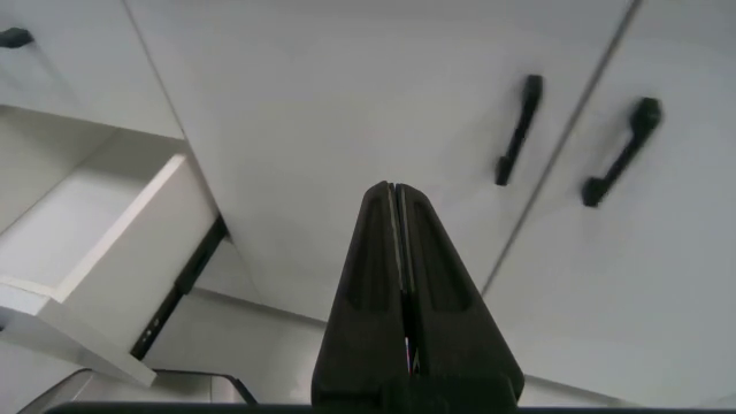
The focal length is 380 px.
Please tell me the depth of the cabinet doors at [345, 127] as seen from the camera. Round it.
37 cm

